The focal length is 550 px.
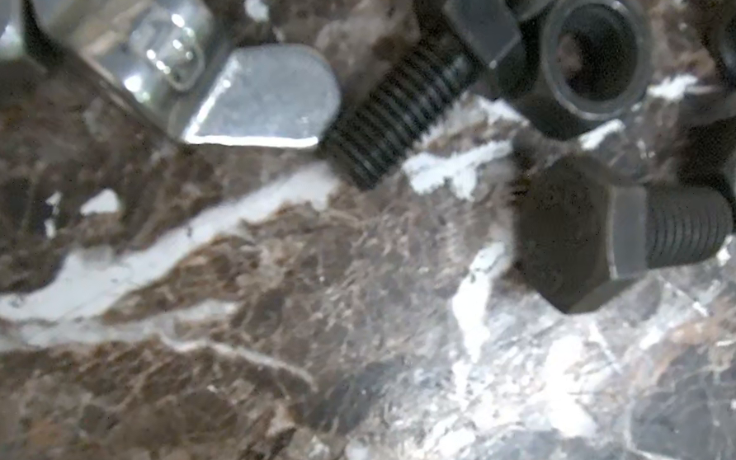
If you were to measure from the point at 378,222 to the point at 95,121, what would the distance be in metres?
0.048

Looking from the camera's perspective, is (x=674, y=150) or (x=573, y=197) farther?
(x=674, y=150)

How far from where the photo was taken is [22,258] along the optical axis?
89mm

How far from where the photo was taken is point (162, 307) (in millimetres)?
92

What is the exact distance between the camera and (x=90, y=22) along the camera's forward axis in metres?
0.077

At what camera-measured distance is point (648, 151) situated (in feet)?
0.360

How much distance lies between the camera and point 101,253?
0.091 meters

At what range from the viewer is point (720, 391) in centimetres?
11.2

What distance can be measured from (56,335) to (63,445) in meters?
0.017

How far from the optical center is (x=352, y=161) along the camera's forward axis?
89mm

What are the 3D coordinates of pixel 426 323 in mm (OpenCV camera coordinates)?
(11, 16, 101)

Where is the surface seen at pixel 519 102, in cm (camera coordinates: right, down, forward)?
(2.6, -2.0, 9.9)

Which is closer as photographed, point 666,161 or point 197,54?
point 197,54

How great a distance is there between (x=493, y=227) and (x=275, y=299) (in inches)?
1.63

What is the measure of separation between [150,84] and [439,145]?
0.048 m

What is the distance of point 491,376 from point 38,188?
0.270ft

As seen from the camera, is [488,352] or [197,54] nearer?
[197,54]

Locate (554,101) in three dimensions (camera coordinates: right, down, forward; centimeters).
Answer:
(3.0, -1.9, 9.4)

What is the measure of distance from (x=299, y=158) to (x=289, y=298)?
0.073ft

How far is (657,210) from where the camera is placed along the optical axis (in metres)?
0.091

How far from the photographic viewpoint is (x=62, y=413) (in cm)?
8.9
